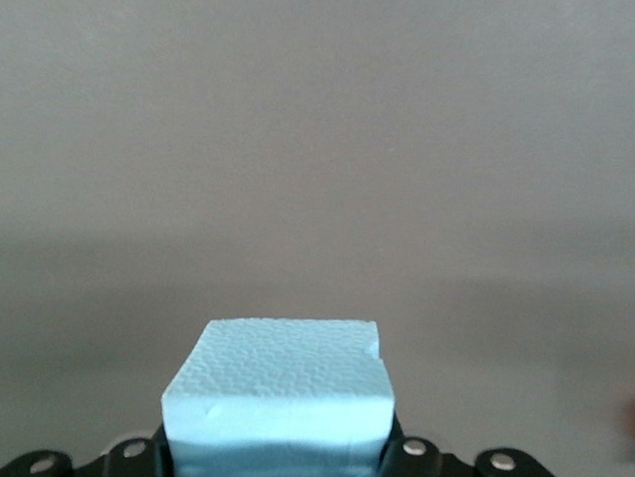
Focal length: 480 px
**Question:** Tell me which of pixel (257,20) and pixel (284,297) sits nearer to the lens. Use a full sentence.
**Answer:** In the depth comparison of pixel (257,20) and pixel (284,297), the closer one is pixel (257,20).

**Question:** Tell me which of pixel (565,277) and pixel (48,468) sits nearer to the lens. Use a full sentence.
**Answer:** In the depth comparison of pixel (565,277) and pixel (48,468), the closer one is pixel (48,468).

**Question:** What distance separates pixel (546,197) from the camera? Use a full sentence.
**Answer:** In this image, the depth of pixel (546,197) is roughly 0.398 metres.

